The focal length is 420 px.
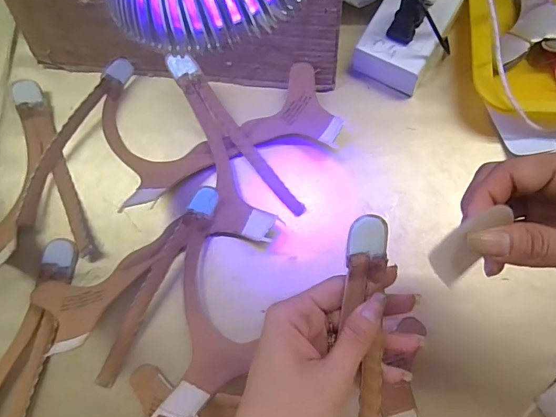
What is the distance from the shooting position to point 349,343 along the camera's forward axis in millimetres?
234

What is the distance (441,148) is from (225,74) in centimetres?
22.8

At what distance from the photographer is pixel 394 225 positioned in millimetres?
385

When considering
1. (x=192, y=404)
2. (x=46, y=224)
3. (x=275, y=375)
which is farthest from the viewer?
(x=46, y=224)

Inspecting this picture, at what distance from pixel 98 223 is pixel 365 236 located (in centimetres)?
27.7

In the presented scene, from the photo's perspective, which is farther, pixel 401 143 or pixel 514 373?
pixel 401 143

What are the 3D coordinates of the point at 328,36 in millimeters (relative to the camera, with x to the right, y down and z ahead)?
(48, -159, 381)

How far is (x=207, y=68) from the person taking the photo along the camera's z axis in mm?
423

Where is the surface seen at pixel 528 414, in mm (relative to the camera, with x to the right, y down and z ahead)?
(211, 173, 327)

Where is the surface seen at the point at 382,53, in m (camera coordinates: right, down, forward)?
(0.102, -0.149, 0.391)

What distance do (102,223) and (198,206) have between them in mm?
99

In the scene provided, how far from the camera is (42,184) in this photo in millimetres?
426

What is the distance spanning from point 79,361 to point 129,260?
0.096 metres

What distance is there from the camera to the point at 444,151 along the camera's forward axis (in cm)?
39.8

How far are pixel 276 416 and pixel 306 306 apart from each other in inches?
2.36

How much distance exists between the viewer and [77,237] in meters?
0.409

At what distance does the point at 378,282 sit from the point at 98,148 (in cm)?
32.3

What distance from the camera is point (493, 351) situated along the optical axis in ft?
1.131

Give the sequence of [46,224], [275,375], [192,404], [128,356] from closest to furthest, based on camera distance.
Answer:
[275,375] < [192,404] < [128,356] < [46,224]

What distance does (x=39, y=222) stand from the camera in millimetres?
426

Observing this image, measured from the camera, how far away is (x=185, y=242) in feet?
1.268

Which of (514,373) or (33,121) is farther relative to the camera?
(33,121)

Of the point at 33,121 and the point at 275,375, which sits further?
the point at 33,121
